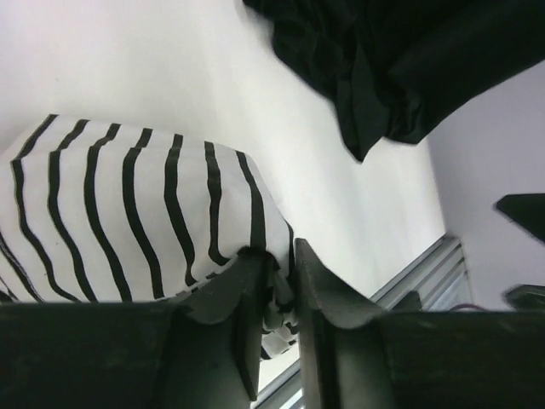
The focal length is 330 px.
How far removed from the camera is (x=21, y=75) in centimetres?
22.3

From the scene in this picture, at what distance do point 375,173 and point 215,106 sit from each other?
10.84 inches

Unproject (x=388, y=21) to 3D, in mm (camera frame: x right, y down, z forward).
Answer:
(147, -241, 433)

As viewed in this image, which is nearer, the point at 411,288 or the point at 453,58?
the point at 453,58

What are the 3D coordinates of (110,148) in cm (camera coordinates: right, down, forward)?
(-9.7, -3.3, 19.3)

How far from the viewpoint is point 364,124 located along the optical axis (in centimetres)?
44.7

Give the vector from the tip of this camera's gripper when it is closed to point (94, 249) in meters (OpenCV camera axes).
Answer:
(-0.107, 0.007, 0.043)

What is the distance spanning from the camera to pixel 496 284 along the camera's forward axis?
25.30 inches

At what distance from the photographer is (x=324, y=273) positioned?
10.1 cm

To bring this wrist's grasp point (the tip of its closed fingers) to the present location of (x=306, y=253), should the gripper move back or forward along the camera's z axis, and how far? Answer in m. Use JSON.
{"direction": "back", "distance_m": 0.027}

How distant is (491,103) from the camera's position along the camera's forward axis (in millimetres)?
560

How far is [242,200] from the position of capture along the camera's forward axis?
0.151m

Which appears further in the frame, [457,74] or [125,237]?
[457,74]

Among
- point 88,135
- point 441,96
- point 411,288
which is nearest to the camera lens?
point 88,135

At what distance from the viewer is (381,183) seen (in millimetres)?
502

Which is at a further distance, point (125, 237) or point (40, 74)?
point (40, 74)

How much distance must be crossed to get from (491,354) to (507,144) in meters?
0.657

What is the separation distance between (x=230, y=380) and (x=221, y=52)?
329mm

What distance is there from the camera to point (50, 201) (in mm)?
188

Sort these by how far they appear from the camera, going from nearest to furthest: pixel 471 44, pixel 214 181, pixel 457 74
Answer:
1. pixel 214 181
2. pixel 471 44
3. pixel 457 74

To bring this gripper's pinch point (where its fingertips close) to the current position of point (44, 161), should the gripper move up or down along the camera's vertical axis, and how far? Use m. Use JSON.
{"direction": "up", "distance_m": 0.044}

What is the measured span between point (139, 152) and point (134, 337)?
17.8 centimetres

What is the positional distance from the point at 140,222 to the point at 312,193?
0.248 m

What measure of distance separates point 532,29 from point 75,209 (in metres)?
0.461

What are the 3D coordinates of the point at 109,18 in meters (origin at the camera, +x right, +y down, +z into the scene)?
(-0.134, -0.149, 0.263)

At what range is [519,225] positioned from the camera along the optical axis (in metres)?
0.233

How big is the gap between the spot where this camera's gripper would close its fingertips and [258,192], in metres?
0.029
